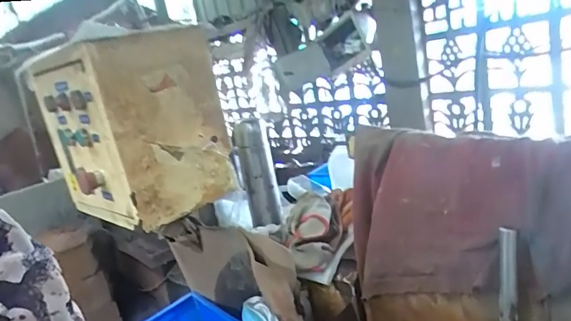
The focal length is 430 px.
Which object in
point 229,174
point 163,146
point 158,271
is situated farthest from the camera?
point 158,271

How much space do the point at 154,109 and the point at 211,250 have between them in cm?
36.2

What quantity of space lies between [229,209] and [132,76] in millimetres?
370

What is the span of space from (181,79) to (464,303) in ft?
1.715

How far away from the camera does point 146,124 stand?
0.629 meters

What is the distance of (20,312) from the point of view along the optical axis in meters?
0.171

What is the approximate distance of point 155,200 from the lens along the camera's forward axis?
0.664 meters

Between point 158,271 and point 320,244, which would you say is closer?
point 320,244

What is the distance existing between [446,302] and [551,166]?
0.682 ft

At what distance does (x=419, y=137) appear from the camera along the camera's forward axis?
2.138 feet

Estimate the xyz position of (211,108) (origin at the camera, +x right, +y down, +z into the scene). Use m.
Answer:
(-0.124, -0.088, 0.718)

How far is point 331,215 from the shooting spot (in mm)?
778

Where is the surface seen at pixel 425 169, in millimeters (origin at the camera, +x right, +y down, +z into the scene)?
(223, 14, 682)

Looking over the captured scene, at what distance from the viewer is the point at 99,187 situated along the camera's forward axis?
0.707 m

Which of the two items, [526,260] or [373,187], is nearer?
[526,260]

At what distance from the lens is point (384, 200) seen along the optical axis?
25.36 inches

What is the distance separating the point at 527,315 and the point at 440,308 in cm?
11.2

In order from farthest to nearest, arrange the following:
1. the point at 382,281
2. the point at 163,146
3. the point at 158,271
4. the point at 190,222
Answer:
the point at 158,271, the point at 190,222, the point at 163,146, the point at 382,281

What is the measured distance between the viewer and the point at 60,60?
26.15 inches

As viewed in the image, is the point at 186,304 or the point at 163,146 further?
the point at 186,304

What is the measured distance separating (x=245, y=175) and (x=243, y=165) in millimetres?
22

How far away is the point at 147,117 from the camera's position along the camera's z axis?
62.7 cm

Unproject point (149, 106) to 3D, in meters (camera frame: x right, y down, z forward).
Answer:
(-0.199, -0.079, 0.627)
